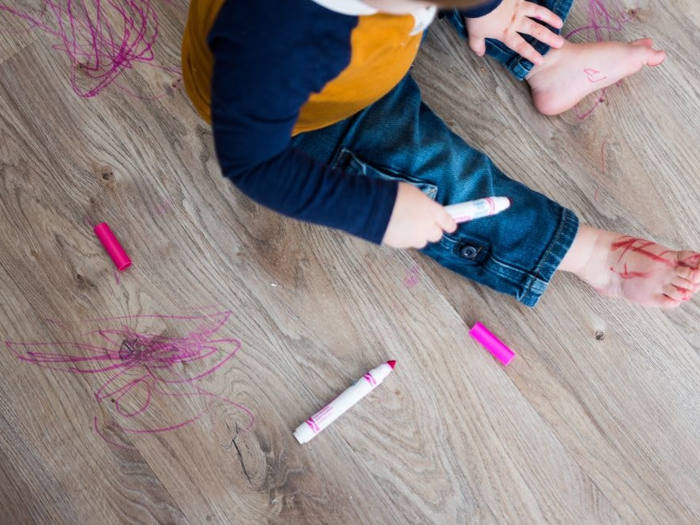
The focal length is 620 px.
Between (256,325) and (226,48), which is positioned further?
(256,325)

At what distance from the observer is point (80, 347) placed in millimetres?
803

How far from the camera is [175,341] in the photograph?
0.80 metres

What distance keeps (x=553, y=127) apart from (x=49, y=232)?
689 millimetres

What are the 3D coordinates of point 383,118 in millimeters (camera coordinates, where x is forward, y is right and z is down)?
(756, 41, -176)

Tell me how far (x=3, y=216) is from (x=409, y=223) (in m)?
0.55

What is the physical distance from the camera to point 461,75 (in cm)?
85

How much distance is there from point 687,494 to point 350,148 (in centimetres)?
62

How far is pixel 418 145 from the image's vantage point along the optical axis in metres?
0.75

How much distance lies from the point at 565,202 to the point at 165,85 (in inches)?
22.1

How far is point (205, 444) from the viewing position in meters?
0.79

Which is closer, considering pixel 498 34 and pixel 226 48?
pixel 226 48

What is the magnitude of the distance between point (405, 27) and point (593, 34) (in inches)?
15.4

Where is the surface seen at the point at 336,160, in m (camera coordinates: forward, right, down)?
(0.75, -0.02, -0.12)

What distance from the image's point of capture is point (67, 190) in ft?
2.70

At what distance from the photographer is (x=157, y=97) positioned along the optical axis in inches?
33.0

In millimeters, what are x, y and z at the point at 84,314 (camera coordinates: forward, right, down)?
(807, -344, 67)

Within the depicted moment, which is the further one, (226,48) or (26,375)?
(26,375)

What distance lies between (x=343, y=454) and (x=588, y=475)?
316 mm

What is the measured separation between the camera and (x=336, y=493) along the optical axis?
788 mm

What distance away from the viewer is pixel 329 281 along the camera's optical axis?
82 centimetres
